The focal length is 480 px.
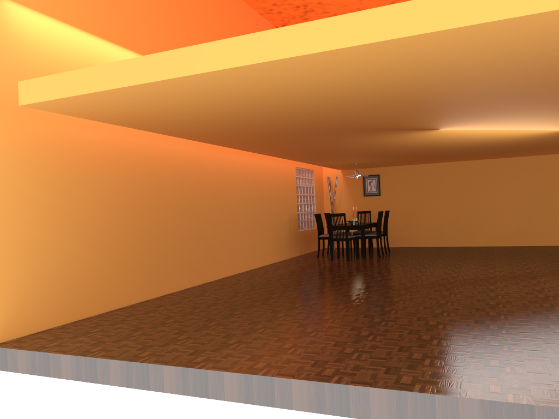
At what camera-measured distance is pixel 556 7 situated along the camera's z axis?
207 cm

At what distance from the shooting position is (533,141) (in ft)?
22.5

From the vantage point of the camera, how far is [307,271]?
272 inches

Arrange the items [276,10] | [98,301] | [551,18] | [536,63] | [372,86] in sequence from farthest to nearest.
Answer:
[276,10] > [98,301] > [372,86] > [536,63] > [551,18]

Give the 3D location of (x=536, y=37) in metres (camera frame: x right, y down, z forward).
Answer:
(1.28, -0.86, 2.42)

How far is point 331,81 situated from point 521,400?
2.06 m

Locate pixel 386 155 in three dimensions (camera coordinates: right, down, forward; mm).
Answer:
(1734, -882, 7865)

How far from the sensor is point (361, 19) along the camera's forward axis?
241 cm

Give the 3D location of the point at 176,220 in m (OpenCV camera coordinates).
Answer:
(-1.22, 0.13, 5.73)

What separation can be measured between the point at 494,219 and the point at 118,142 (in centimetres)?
749

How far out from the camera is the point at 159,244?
17.8 feet

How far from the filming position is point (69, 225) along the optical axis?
14.0 feet

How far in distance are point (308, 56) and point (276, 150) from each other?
407 centimetres

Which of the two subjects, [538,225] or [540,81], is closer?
[540,81]

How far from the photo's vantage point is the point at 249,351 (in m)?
3.13

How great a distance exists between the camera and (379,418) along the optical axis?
2.41m

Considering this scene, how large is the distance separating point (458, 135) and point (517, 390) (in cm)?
414

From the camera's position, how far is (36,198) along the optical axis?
3.97 m

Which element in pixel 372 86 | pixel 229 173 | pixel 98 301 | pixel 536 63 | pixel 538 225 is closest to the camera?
pixel 536 63

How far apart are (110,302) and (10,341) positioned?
3.65ft

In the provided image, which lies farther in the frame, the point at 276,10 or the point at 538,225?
the point at 538,225

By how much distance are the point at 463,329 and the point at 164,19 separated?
15.2 ft

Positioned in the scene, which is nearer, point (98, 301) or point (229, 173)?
point (98, 301)
